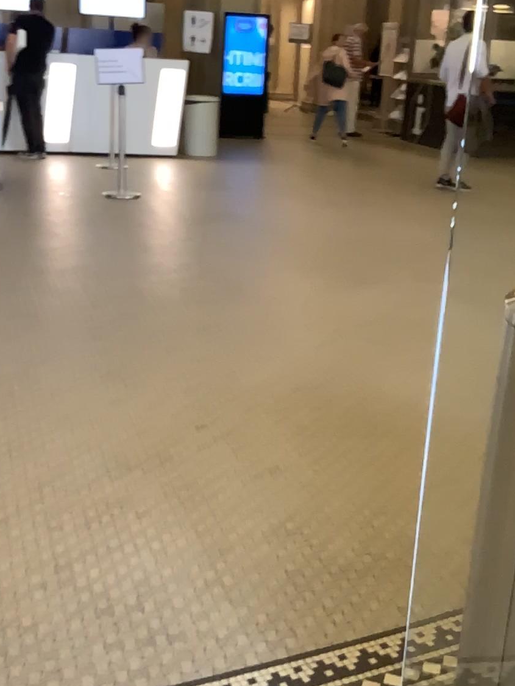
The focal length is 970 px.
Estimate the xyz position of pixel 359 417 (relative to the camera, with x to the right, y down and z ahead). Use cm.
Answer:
(42, 31, 398)

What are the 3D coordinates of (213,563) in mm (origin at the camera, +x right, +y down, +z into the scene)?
(-127, 640, 2816)

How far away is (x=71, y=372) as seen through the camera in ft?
14.1

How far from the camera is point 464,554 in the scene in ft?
9.39

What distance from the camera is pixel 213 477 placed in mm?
3374

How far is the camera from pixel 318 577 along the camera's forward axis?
278 centimetres

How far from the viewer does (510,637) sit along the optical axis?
6.91 feet

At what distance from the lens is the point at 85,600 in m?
2.60

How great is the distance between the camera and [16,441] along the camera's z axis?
141 inches

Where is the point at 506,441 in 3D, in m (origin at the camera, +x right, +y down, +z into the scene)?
(0.50, 0.20, 1.96)

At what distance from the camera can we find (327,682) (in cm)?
232

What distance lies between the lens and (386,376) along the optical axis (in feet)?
14.6
